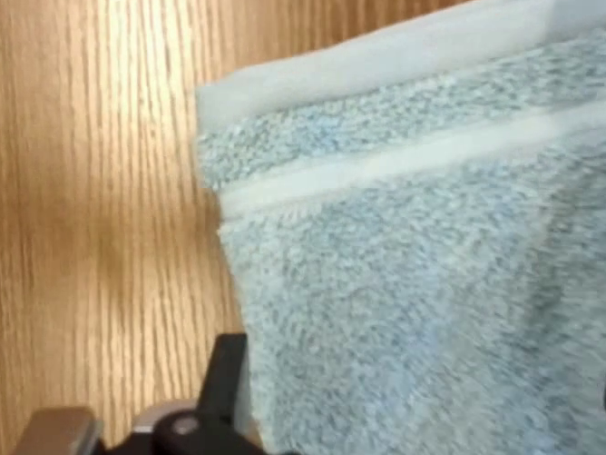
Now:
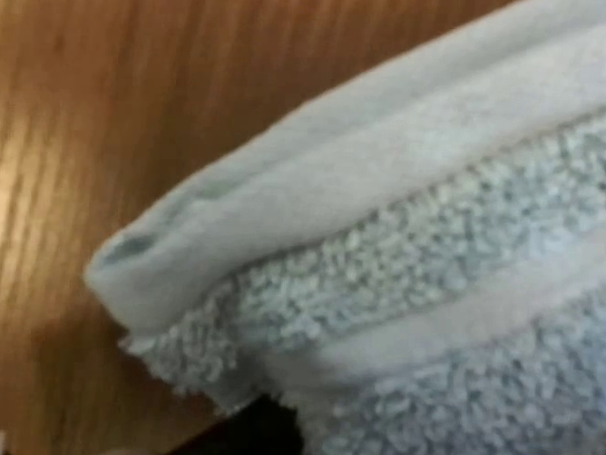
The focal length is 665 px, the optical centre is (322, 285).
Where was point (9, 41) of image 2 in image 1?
out of view
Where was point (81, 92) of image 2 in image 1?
out of view
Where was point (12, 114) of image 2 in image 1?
out of view
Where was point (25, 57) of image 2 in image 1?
out of view
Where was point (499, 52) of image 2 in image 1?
out of view
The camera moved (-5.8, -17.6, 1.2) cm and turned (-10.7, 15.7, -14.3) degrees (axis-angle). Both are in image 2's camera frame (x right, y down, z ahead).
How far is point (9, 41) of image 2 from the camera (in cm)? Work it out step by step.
Match in image 1: out of view, so can't triangulate
Estimated depth ≈ 10.9 cm
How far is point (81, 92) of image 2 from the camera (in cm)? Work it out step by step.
Match in image 1: out of view, so can't triangulate
Estimated depth ≈ 11.3 cm
